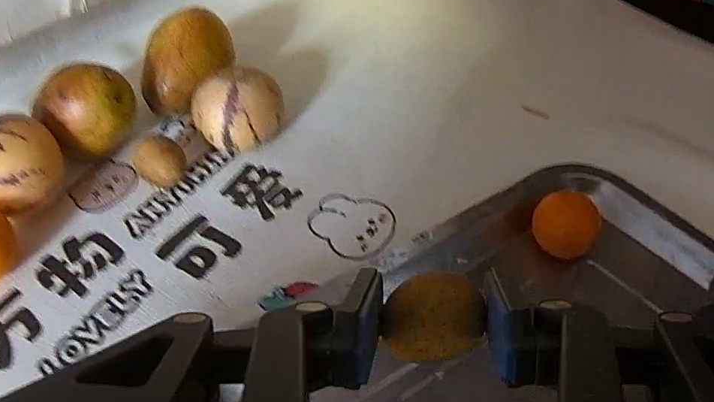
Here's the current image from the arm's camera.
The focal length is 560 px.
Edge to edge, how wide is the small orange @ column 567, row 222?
roughly 3.3cm
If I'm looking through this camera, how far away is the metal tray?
roughly 27.2cm
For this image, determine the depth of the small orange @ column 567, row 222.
roughly 25.7cm
